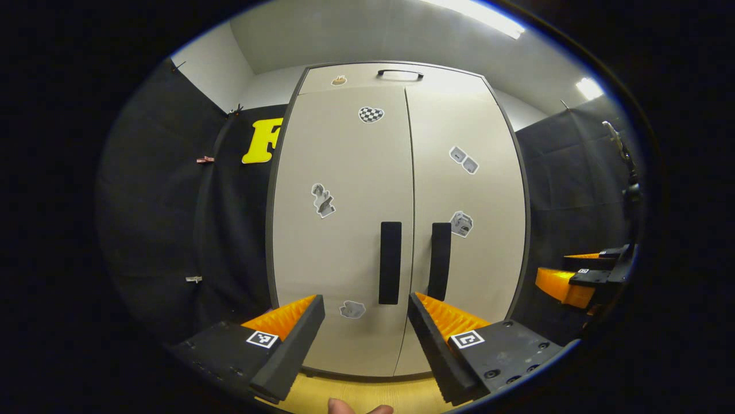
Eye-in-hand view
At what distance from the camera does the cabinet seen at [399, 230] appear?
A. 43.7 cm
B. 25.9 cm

B. 25.9 cm

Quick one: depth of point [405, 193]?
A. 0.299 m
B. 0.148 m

A. 0.299 m

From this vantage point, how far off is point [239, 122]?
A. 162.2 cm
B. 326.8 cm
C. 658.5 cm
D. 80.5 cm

D. 80.5 cm

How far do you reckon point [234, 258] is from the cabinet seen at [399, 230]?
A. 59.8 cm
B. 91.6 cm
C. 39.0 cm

B. 91.6 cm

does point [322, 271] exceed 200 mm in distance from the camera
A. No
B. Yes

B. Yes

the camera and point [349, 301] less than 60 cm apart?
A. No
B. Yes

B. Yes

